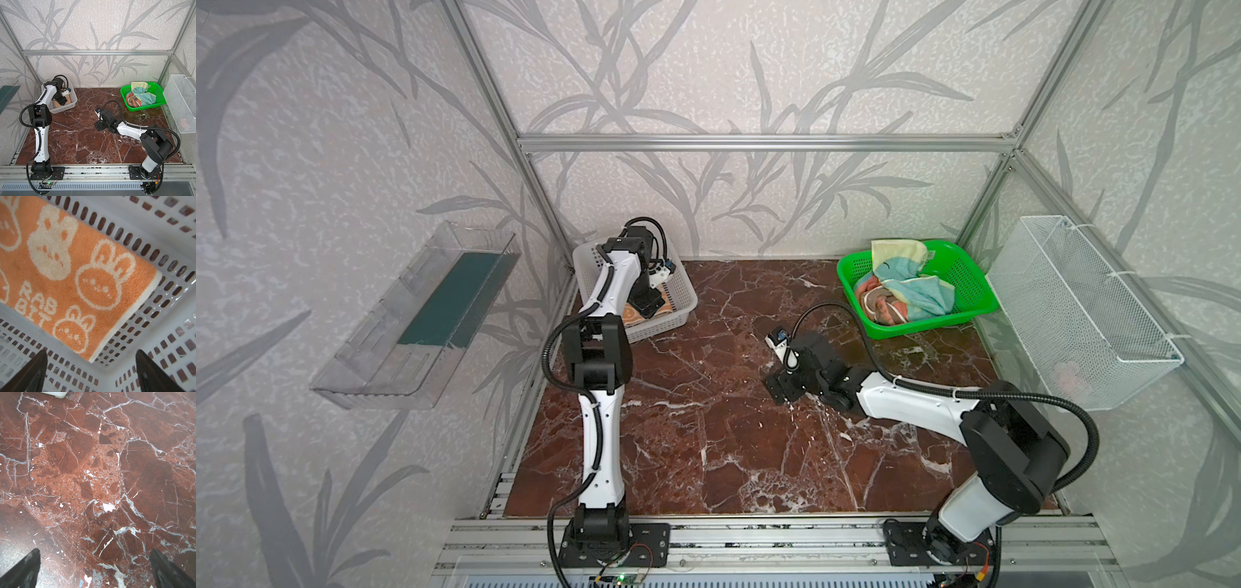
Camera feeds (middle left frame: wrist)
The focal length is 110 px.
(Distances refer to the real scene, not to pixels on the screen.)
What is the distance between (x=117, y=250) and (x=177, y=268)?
2.51 inches

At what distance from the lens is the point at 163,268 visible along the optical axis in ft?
0.374

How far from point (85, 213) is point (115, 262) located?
0.057 meters

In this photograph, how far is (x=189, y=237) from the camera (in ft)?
0.330

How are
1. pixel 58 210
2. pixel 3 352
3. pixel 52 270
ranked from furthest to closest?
pixel 3 352
pixel 52 270
pixel 58 210

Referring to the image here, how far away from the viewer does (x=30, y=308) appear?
0.458ft

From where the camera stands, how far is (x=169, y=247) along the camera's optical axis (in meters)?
0.106

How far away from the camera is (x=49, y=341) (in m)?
0.184

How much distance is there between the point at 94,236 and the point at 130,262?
0.037 m

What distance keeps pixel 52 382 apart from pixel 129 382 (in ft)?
0.349

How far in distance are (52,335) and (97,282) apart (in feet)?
0.311

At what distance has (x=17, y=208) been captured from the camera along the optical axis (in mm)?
99

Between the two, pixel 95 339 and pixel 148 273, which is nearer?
pixel 148 273

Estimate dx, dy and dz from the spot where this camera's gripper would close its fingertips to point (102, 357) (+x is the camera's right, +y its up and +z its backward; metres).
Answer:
(0.013, -0.046, -0.085)

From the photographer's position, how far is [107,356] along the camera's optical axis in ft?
0.577

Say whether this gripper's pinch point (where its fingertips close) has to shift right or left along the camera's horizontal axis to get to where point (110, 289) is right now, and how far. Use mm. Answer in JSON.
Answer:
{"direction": "right", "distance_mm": 18}

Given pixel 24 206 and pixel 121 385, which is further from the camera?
pixel 121 385

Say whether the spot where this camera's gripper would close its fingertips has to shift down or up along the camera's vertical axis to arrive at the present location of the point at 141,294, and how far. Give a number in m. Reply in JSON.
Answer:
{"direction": "up", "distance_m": 0.050}

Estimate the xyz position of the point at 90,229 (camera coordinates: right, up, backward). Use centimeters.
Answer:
(-0.7, 5.3, -9.5)

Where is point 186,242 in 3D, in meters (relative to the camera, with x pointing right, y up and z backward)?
(0.078, 0.043, -0.102)

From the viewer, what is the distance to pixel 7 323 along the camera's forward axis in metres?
0.181

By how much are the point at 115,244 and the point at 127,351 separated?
5.47 inches

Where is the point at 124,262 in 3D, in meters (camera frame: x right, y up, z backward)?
(0.022, 0.026, -0.096)

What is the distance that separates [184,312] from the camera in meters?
0.125

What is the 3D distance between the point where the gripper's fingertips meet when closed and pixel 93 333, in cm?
3.7

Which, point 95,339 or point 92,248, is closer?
point 92,248

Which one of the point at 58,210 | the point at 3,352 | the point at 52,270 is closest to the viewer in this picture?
the point at 58,210
